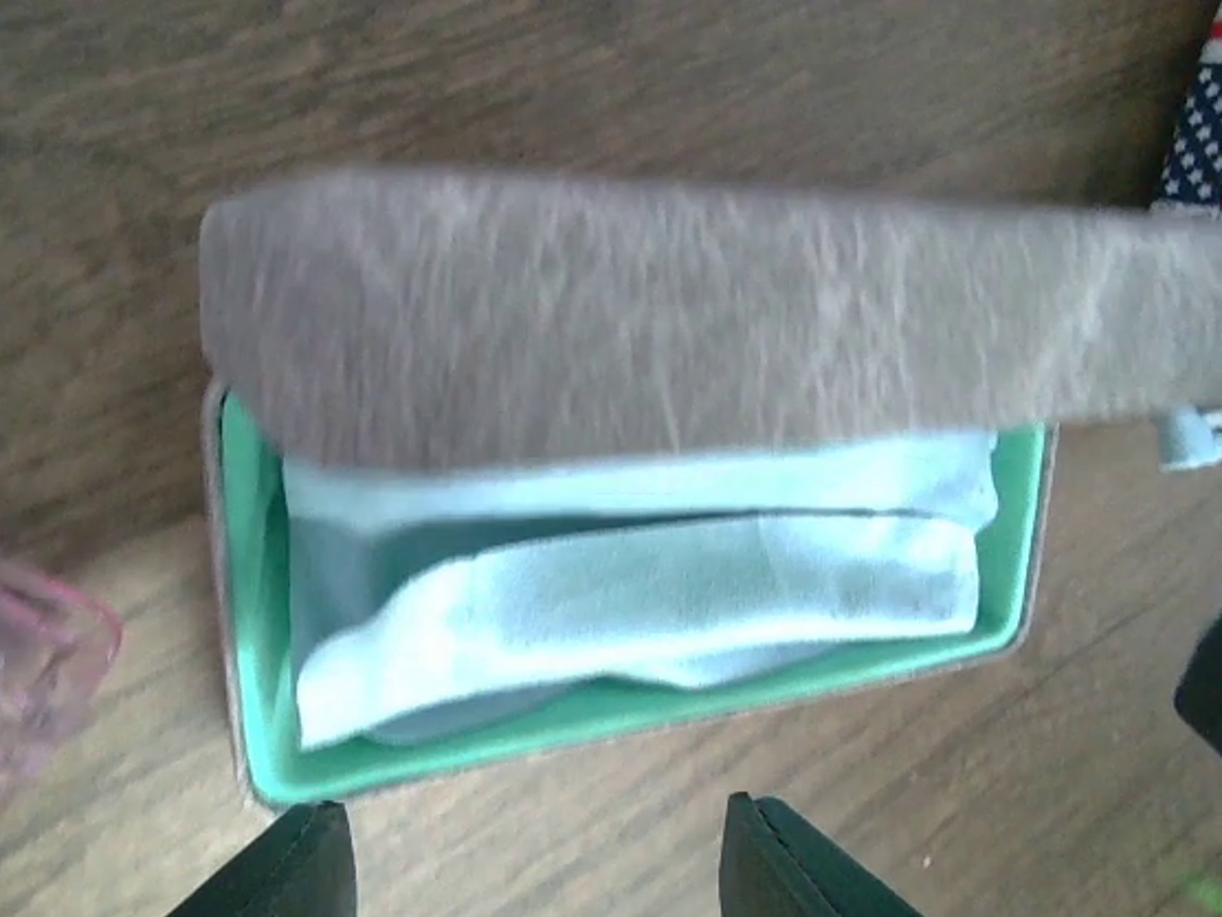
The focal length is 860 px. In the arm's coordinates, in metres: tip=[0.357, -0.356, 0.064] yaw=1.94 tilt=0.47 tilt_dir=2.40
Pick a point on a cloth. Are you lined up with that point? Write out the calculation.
Cloth: at (464, 594)
Going straight down, the gripper lands at: (431, 712)
Offset right in the image ≈ 0.005 m
Offset up in the image ≈ 0.018 m
Image right, in the arm's axes = (cos(yaw), sin(yaw)) = (cos(1.94), sin(1.94)) = (-0.361, 0.933)
Image up, in the arm's axes = (-sin(yaw), cos(yaw)) = (-0.933, -0.361)
Move = offset right * image right + offset up * image up = 0.005 * (-0.361, 0.933) + 0.018 * (-0.933, -0.361) = (-0.019, -0.002) m
New position = tip + move = (0.357, -0.356) + (-0.019, -0.002) = (0.338, -0.358) m
Distance to move = sqrt((-0.019)^2 + (-0.002)^2) = 0.019 m
Lined up (within 0.02 m)? 0.019 < 0.02, so yes
